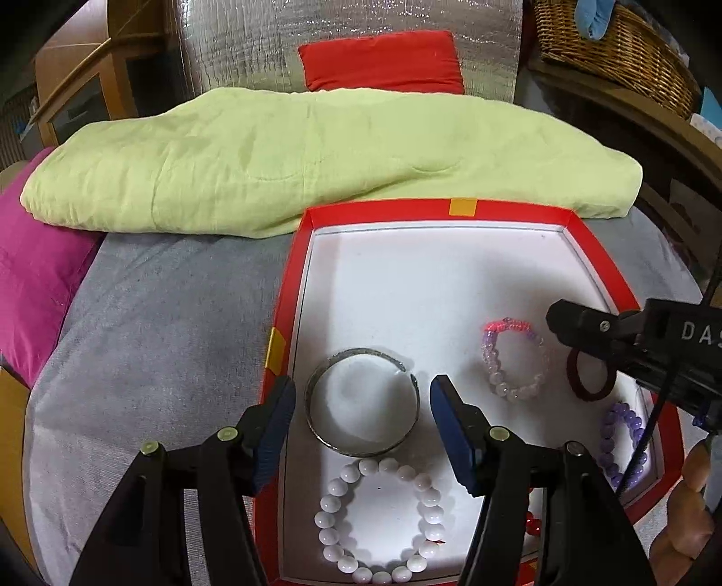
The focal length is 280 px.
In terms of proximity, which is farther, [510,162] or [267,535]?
[510,162]

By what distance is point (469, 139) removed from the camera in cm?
24.3

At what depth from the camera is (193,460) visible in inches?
2.57

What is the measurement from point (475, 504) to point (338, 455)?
7.5 centimetres

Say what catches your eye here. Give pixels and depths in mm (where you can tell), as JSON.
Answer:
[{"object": "silver bangle", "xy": [316, 415]}, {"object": "grey cushion", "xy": [158, 325], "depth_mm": 186}, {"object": "purple bracelet", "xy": [627, 419]}, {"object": "folded green blanket", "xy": [293, 158], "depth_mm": 212}, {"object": "white bead bracelet", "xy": [332, 487]}, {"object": "red-rimmed tray", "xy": [289, 289], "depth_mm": 172}]

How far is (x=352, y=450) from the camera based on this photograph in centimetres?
12.6

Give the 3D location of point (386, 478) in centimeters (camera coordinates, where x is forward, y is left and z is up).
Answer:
(11.5, -1.2, -8.1)

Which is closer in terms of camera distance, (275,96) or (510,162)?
(510,162)

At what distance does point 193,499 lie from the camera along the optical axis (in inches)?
4.36

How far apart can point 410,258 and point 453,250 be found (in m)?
0.037

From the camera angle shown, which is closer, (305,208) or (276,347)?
(276,347)

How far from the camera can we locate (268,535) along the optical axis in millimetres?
91

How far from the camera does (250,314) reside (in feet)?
0.629

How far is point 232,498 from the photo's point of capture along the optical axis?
5.0 centimetres

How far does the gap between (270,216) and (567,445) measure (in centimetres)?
25.0

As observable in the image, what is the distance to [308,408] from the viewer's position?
142 millimetres

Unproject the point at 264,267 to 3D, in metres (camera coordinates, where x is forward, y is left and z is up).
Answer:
(0.223, 0.081, 0.036)

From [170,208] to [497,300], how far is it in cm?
28.3
